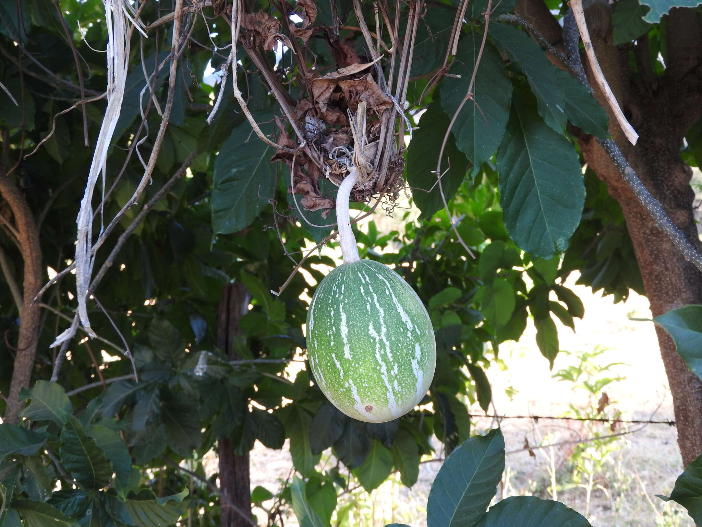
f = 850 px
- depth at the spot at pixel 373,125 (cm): 88.2
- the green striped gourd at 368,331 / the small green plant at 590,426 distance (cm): 234.7
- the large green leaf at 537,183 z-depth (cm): 98.8
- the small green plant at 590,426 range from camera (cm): 295.8
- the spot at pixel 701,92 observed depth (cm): 140.2
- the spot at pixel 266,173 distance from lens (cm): 109.9
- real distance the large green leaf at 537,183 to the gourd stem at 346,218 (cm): 27.9
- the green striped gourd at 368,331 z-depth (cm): 81.6
